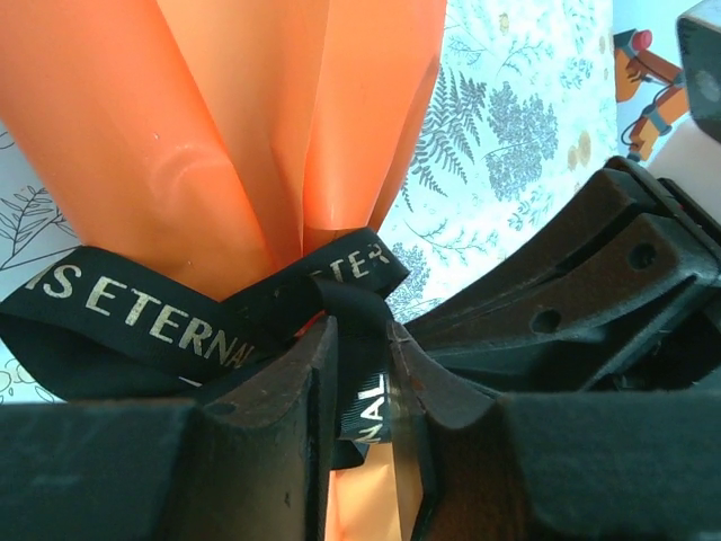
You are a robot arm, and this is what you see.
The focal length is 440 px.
Check whether the ribbon at <125, 307> sits less than 0.2 m away from the jaw tips. Write 1 for yes and 0 for no.
1
